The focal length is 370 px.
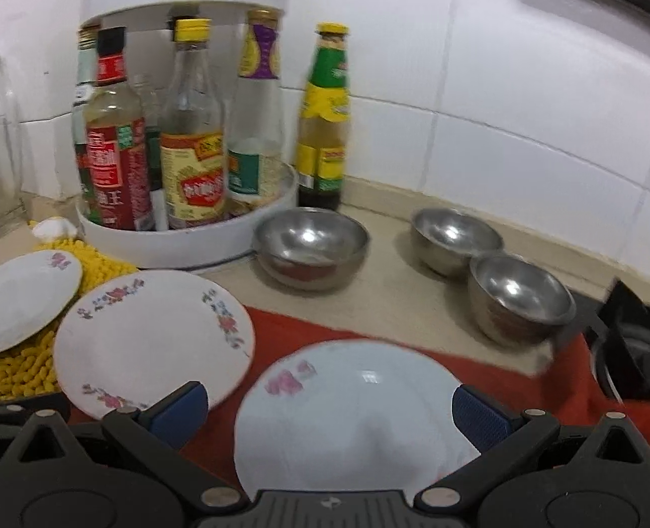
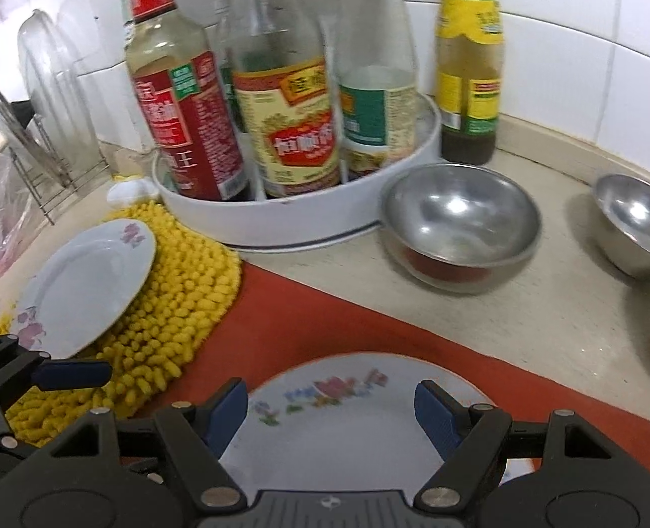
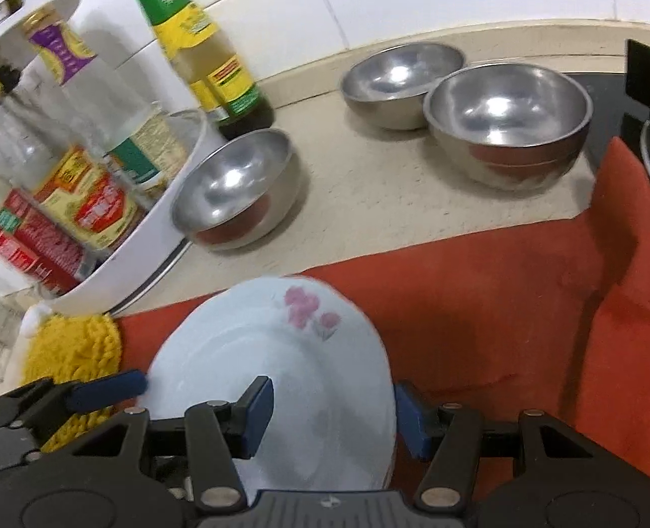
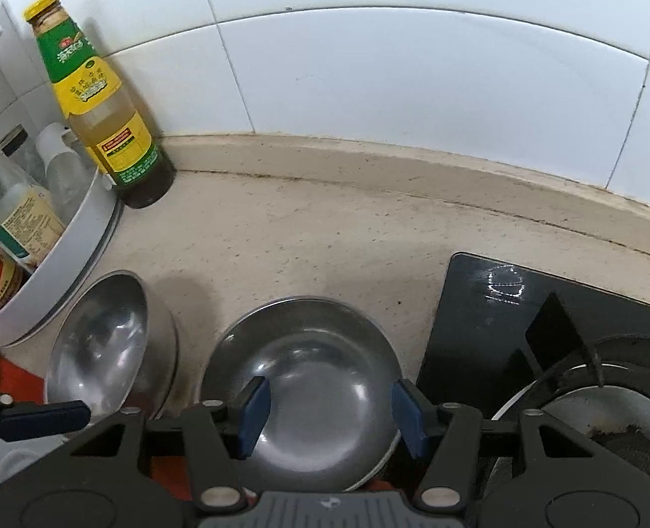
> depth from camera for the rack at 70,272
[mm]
315mm
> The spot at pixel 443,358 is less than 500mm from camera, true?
Yes
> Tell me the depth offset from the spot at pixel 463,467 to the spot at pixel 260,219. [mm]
279mm
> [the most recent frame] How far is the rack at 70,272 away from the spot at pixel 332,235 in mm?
264mm
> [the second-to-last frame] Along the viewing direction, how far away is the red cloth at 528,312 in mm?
178mm
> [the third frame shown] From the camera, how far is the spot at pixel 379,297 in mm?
221mm
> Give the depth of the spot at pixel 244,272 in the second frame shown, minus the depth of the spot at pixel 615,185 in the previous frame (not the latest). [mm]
143mm
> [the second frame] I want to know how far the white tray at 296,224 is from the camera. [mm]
281mm
